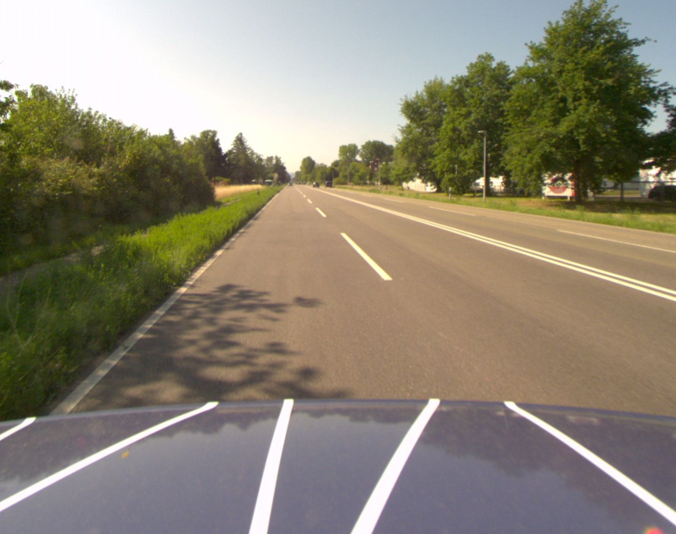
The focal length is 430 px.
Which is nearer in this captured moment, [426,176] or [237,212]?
[237,212]

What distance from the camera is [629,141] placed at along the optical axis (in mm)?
28067

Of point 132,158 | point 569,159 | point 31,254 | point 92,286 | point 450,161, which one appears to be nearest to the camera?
point 92,286

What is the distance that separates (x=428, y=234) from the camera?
514 inches

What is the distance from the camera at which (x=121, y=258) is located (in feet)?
24.2

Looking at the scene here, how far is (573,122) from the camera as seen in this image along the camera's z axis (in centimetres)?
2781

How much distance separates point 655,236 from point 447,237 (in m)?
6.82

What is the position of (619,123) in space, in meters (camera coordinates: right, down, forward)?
(17.49, -9.13, 28.02)

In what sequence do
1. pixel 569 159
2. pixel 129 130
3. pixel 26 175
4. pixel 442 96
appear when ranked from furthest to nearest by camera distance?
pixel 442 96 > pixel 569 159 > pixel 129 130 > pixel 26 175

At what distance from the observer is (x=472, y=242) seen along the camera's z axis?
11.5 m

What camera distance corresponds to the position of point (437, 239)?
11.9 m

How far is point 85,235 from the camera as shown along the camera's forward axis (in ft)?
39.4

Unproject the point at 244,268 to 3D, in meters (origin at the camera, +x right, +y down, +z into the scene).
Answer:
(-1.85, 0.01, 8.38)

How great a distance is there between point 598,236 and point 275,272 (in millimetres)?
10272

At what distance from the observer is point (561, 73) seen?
31046mm

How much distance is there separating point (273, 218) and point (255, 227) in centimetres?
372

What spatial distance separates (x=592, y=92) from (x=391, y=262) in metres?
27.1

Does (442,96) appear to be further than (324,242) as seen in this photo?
Yes

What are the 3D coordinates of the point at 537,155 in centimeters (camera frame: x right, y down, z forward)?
(1280, -742, 2886)

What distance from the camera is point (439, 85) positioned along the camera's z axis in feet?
178

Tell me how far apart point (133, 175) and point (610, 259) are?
17.5 metres

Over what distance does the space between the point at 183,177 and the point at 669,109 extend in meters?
31.7
